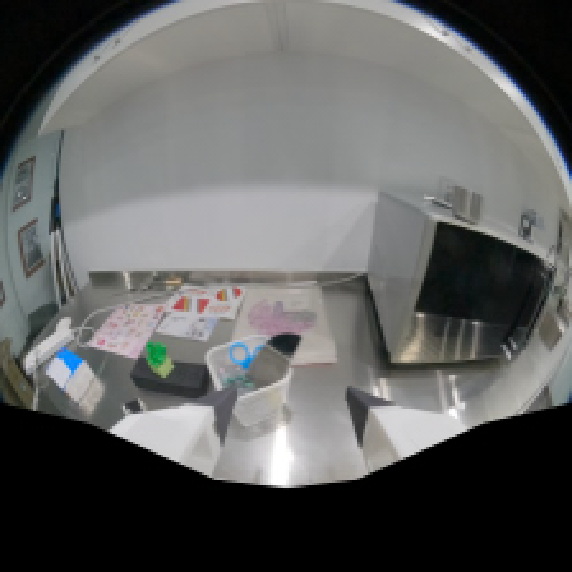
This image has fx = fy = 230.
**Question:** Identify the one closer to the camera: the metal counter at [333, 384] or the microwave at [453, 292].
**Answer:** The metal counter.

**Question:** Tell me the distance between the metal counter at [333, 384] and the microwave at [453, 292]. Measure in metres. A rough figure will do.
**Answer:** 0.39 metres.

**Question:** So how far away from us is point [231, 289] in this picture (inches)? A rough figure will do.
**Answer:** 26 inches.

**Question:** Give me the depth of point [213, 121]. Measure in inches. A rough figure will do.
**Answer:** 18 inches.

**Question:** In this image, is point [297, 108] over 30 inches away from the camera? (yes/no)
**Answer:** No.

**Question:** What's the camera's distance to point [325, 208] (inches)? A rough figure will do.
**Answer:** 23 inches.

